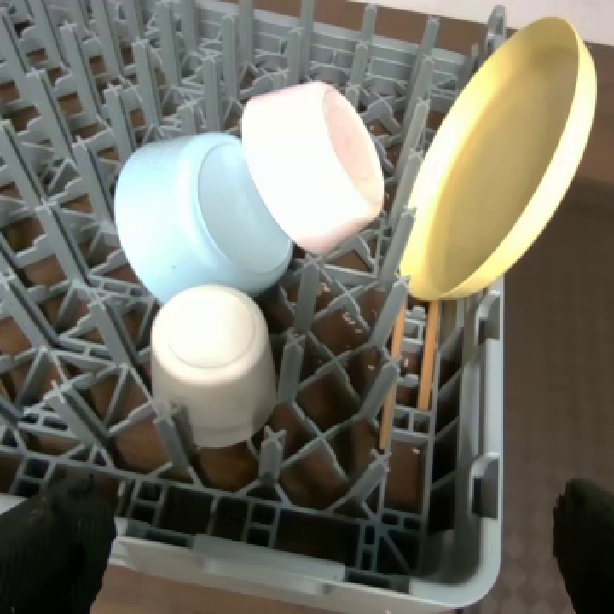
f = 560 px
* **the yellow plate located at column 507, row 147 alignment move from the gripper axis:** right 117 mm, up 6 mm
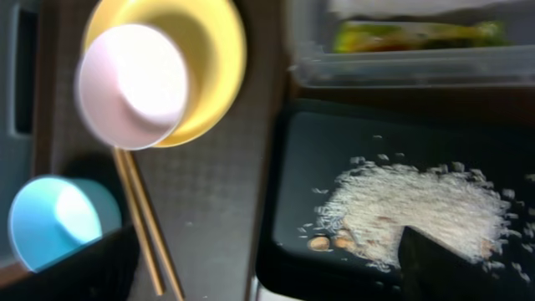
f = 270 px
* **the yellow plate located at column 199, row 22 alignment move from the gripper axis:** left 72 mm, up 75 mm
